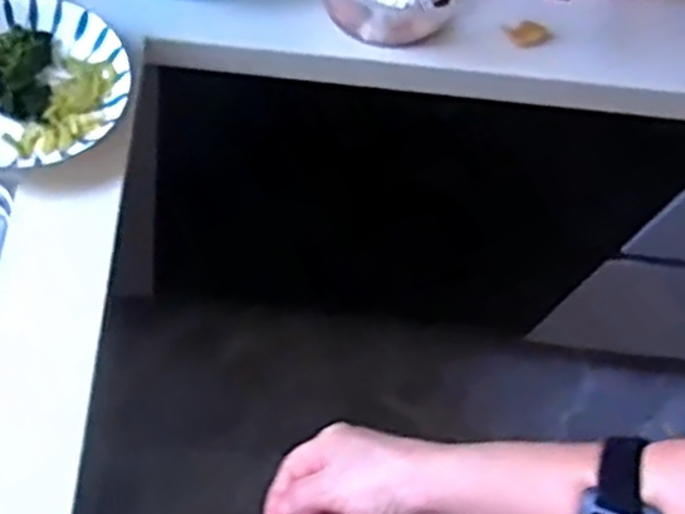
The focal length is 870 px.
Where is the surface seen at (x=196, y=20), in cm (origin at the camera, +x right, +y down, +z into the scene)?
(-13.8, -22.6, 80.4)

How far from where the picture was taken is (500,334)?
159.4cm

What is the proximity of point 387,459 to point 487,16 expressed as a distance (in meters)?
0.485

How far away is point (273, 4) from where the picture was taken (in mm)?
824

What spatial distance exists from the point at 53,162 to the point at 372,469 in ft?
1.163

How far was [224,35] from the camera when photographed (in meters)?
0.814

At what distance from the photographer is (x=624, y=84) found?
0.889 m

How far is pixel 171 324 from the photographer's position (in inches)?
58.22

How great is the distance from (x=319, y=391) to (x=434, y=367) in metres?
0.202

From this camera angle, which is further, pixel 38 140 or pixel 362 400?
pixel 362 400

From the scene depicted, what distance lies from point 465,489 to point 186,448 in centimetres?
109.5

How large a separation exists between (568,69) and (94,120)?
0.450m

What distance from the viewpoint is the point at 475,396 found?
1605 mm

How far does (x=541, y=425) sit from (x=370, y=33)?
98.0cm

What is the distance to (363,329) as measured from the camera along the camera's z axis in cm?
157.0

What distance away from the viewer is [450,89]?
0.850 m

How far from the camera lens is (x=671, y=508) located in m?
0.454

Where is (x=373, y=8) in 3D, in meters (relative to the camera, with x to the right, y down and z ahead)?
(0.027, -0.227, 0.794)

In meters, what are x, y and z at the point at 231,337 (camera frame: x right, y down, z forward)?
(-0.195, 0.137, 1.516)
